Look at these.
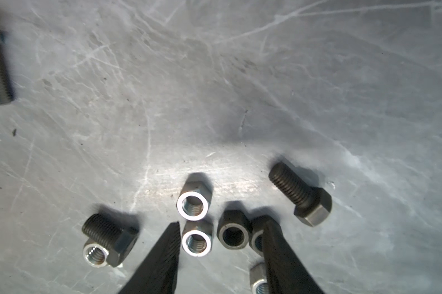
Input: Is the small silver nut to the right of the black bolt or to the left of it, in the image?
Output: right
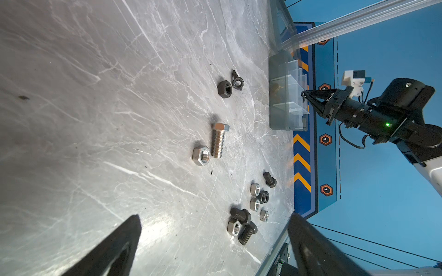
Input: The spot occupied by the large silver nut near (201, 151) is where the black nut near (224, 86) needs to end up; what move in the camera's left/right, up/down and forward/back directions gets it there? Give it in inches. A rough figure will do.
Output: 1 to the left, 4 down, 2 back
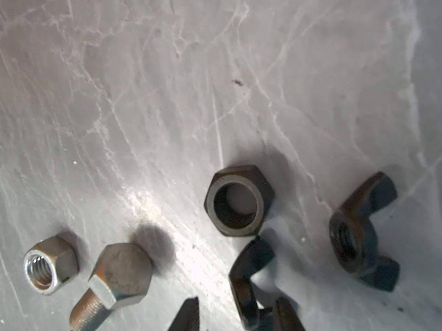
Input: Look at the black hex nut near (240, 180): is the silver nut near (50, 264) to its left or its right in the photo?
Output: left
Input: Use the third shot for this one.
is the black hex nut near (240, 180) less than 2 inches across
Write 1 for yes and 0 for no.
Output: 1
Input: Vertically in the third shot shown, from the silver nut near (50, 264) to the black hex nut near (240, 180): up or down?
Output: up
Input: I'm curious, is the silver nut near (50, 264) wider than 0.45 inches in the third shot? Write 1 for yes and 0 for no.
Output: 1
